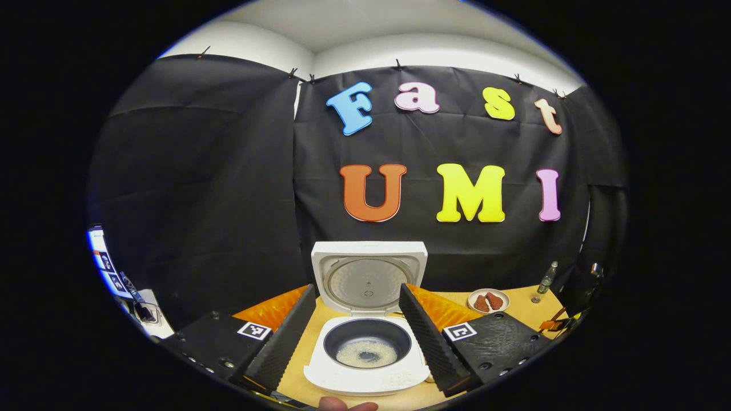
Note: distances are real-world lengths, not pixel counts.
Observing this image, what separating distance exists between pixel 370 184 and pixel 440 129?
1.467 feet

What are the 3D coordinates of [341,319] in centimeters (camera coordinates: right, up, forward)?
(-5.8, -32.2, 37.5)

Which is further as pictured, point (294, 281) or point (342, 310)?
point (294, 281)

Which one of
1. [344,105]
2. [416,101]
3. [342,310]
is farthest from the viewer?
[344,105]

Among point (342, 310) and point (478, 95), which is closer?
point (342, 310)

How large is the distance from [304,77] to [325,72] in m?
0.14

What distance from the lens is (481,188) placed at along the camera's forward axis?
2.240ft

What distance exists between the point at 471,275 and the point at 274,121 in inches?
50.24

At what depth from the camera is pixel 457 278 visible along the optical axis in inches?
28.27

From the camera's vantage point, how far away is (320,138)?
86.2 cm

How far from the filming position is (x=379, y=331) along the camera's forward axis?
0.37 meters

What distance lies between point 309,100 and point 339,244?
96.3 centimetres

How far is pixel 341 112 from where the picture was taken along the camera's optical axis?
2.706 ft

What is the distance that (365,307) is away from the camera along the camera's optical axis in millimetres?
389

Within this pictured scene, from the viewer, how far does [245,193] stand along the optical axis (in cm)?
65.5

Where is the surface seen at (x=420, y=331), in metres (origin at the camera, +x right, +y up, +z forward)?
(0.035, -0.089, 0.085)

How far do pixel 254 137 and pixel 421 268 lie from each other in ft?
2.79

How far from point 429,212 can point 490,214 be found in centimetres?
28.8

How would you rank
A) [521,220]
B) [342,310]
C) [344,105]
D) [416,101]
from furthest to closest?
[344,105], [416,101], [521,220], [342,310]

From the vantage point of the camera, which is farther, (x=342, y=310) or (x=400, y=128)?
(x=400, y=128)

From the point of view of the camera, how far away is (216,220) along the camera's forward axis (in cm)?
54.4

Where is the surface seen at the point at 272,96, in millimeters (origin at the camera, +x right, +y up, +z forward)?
(-473, 644, 687)

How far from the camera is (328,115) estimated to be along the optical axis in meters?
0.85
